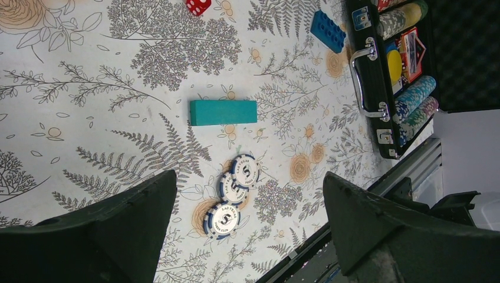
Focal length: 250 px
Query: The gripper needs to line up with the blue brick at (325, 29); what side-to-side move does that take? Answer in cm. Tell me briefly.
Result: 10.7 cm right or so.
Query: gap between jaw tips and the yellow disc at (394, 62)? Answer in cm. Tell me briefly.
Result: That's about 38.7 cm.
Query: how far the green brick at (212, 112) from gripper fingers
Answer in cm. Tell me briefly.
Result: The gap is 12.4 cm.
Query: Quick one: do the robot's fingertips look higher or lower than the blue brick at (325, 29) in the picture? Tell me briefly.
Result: The robot's fingertips are lower in the picture.
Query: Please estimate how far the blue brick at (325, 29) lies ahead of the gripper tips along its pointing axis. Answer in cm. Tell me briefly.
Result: Looks like 27.1 cm.
